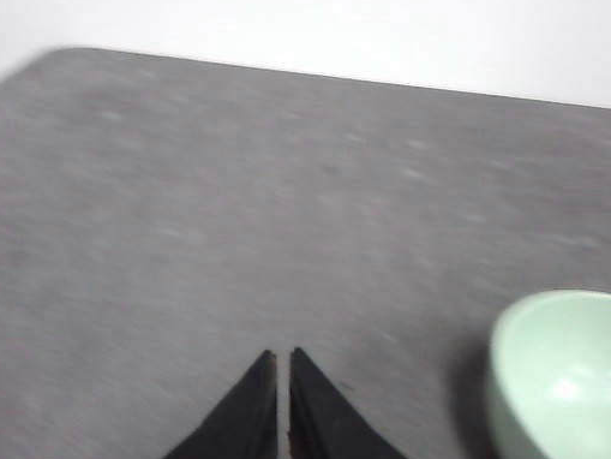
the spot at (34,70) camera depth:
58 cm
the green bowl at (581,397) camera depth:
27 cm
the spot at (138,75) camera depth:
61 cm
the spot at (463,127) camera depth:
61 cm
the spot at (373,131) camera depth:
57 cm
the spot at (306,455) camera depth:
9 cm
